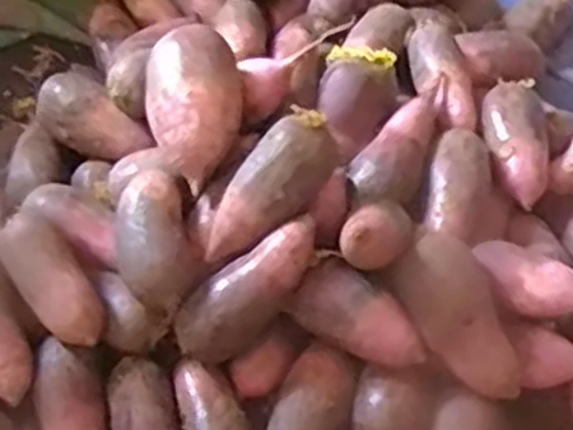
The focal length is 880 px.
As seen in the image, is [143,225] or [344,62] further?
[344,62]

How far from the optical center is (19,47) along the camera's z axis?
1.141m

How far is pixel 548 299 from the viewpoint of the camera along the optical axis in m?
0.842

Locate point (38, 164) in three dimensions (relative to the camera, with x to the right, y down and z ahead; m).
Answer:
(-0.275, -0.055, 0.974)

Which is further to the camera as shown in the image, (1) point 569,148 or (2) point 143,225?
(1) point 569,148

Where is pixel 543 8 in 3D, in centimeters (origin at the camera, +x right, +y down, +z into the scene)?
(32.4, -26.0, 115.4)

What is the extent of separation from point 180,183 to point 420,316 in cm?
26.9

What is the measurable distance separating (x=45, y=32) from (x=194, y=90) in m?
0.382

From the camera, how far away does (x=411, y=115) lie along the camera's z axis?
0.962 meters

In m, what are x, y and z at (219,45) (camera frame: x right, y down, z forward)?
(-0.069, -0.172, 0.913)

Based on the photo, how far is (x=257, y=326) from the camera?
83.6 cm

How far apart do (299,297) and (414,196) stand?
7.29 inches

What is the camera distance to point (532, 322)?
869mm

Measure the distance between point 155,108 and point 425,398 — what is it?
0.387 meters

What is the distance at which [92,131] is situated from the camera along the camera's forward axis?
96.5 cm

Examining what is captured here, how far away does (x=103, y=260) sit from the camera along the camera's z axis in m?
0.871

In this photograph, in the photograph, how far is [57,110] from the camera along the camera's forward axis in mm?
975

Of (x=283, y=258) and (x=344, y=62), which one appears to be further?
(x=344, y=62)

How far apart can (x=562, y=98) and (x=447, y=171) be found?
12.04 inches

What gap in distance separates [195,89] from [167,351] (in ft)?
0.851

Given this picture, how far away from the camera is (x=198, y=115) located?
0.850m
